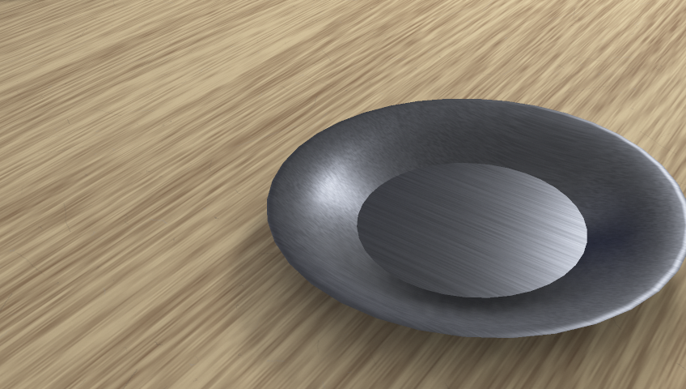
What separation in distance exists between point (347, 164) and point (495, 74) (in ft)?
0.48

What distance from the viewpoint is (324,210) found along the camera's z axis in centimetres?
33.7

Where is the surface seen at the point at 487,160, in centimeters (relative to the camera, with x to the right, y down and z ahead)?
(7.0, -1.7, 37.6)

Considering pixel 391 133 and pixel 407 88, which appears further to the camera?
pixel 407 88

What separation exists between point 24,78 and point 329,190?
250mm

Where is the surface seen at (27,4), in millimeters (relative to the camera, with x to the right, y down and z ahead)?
(-245, -147, 604)

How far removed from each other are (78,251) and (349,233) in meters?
0.12

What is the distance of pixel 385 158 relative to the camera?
1.229 ft

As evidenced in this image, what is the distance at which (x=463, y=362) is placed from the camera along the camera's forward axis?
0.27 meters

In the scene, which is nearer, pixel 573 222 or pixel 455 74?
pixel 573 222

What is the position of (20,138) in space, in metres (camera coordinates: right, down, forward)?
(-0.176, -0.031, 0.424)

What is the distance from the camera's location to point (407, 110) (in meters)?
0.39

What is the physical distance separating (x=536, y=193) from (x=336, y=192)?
9.1 cm

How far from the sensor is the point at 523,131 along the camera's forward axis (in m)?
0.38

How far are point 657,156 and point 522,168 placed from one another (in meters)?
0.07

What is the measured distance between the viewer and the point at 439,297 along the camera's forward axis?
0.29m

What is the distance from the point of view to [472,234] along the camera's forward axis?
0.33 meters

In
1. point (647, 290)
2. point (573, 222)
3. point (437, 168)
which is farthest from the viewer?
point (437, 168)

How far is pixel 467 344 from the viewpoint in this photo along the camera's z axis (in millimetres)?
281

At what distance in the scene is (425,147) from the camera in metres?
0.38

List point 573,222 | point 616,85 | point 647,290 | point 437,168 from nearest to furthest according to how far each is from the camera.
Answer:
point 647,290 → point 573,222 → point 437,168 → point 616,85

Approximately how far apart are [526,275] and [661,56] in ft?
0.80
